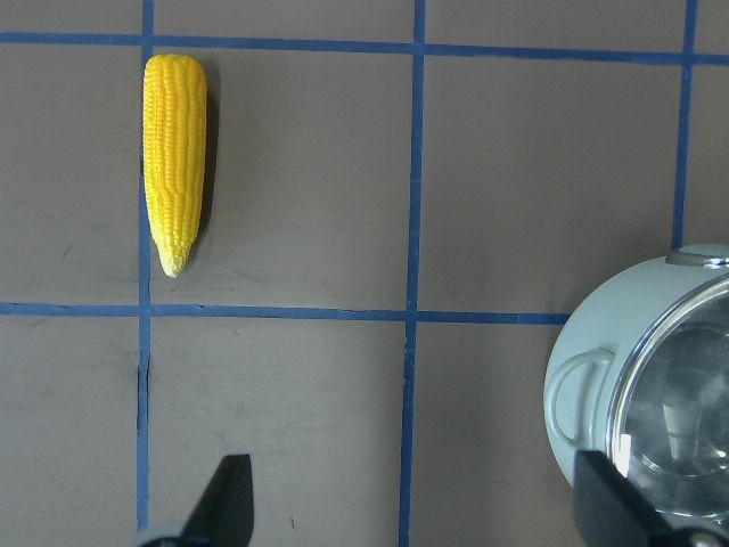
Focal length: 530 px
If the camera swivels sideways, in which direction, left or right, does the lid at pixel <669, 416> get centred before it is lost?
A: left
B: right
B
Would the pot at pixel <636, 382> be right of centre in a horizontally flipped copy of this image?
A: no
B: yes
A
